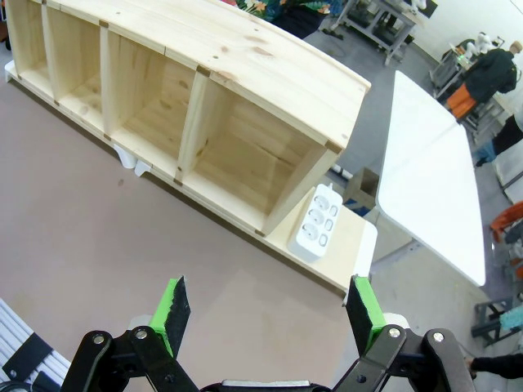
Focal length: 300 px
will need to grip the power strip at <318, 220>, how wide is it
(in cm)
6.9
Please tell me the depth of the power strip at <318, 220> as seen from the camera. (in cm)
60.7
